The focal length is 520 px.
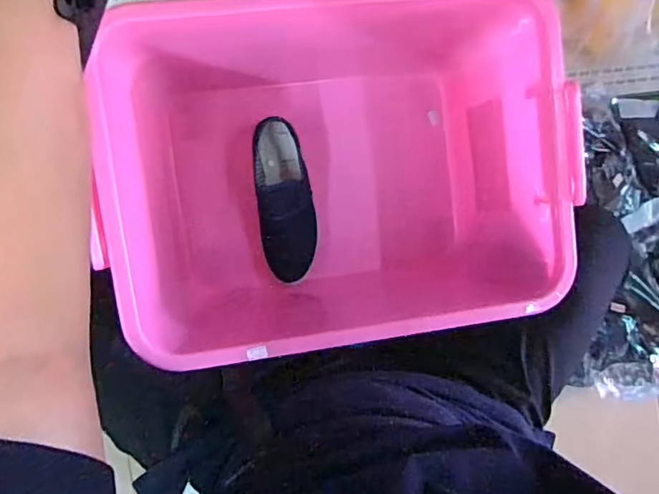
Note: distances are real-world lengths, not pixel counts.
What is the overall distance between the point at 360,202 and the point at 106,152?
458 mm

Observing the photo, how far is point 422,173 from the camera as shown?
920mm

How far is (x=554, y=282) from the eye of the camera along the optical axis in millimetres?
649

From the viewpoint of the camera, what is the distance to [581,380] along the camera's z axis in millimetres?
977

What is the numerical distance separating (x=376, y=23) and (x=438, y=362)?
1.668ft

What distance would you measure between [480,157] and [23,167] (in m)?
0.701

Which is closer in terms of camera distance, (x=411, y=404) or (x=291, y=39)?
(x=411, y=404)

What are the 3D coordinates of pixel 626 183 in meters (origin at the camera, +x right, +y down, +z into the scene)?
(0.572, -0.122, 1.005)

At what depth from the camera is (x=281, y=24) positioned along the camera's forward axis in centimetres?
72.9

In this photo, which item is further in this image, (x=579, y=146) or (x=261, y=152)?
(x=261, y=152)

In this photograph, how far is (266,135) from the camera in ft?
2.699

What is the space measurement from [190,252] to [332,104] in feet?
1.113

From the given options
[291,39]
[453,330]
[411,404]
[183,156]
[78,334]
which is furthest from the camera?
[183,156]

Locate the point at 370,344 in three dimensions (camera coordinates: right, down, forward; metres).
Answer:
(0.048, 0.113, 0.603)

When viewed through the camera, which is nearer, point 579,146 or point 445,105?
point 579,146

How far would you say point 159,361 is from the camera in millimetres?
568

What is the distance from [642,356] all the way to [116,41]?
0.964 meters

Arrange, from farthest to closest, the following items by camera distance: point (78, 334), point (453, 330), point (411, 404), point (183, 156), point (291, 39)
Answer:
point (183, 156), point (291, 39), point (453, 330), point (411, 404), point (78, 334)

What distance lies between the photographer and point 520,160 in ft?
2.334

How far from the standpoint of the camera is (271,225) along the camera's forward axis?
0.818 meters

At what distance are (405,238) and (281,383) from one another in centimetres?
44.4

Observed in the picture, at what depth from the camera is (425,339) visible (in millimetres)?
611

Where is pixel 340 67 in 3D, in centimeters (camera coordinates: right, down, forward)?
(1.8, -28.9, 84.1)
